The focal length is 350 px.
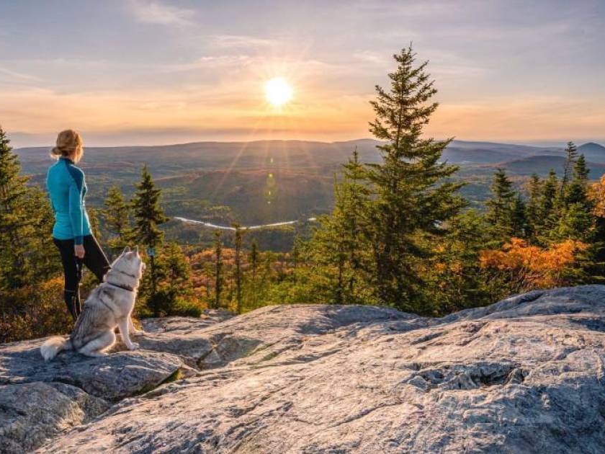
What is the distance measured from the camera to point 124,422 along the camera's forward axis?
3.53m

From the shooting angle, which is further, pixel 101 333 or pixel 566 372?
pixel 101 333

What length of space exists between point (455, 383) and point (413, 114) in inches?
712

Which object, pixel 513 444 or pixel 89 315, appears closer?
pixel 513 444

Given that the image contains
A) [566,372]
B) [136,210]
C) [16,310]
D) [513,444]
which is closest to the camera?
[513,444]

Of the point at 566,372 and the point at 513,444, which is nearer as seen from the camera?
the point at 513,444

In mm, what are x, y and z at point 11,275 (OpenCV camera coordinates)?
(-21209, 3552, 23211)

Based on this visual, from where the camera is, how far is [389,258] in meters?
18.5

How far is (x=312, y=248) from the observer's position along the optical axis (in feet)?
66.4

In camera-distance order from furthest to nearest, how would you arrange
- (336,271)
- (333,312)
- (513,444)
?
1. (336,271)
2. (333,312)
3. (513,444)

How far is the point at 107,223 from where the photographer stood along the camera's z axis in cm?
2797

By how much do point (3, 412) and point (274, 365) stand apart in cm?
332

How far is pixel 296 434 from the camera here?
2.77m

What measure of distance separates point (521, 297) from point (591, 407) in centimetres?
459

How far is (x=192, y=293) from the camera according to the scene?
31.4m

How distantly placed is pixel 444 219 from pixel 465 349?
1615 cm

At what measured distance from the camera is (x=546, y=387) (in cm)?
298

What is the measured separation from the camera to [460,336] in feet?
15.0

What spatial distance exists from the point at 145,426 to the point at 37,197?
1299 inches

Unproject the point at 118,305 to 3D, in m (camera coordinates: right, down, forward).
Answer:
(-2.90, 1.23, 5.20)

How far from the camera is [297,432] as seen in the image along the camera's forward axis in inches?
110

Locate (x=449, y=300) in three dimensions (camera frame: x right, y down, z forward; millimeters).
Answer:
(7918, 3995, 19926)

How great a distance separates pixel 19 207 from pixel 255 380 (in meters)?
29.4
